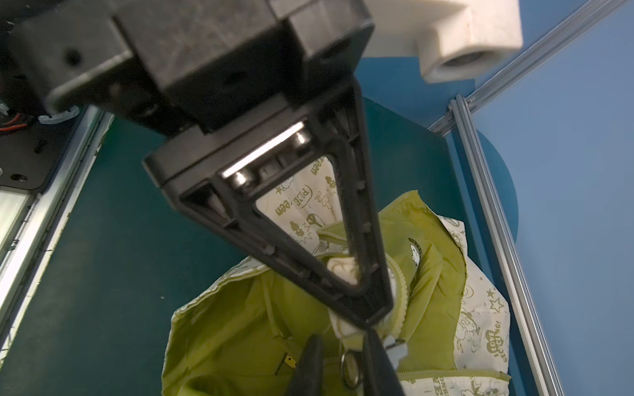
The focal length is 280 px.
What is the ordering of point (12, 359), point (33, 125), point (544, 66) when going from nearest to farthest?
point (12, 359)
point (33, 125)
point (544, 66)

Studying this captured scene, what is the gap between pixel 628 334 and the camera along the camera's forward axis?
39.7cm

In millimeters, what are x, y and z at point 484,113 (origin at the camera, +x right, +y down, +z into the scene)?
(443, -209, 688)

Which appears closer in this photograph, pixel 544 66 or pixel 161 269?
pixel 161 269

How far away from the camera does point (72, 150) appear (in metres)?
0.31

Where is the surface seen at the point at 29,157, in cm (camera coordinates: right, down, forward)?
(-27.9, -3.8, 29.0)

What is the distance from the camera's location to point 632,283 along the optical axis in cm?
40.3

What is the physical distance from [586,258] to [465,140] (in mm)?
336

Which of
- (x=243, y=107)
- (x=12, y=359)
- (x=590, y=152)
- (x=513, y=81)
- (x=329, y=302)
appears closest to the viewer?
(x=243, y=107)

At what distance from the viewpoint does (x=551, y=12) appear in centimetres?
51.8

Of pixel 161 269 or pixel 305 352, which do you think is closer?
pixel 305 352

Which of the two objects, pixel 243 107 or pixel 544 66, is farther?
pixel 544 66

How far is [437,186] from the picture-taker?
2.126ft

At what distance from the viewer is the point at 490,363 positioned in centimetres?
44.9

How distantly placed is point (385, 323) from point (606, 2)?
75.5 centimetres

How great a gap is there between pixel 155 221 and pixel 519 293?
2.031 feet

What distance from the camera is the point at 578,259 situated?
470mm

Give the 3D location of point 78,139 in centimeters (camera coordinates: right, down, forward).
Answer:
(-25.8, -6.0, 31.9)

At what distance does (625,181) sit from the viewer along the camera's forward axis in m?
0.43

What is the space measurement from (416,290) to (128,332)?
357 millimetres

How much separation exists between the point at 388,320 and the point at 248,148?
0.08 meters

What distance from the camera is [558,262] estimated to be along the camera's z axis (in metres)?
0.49
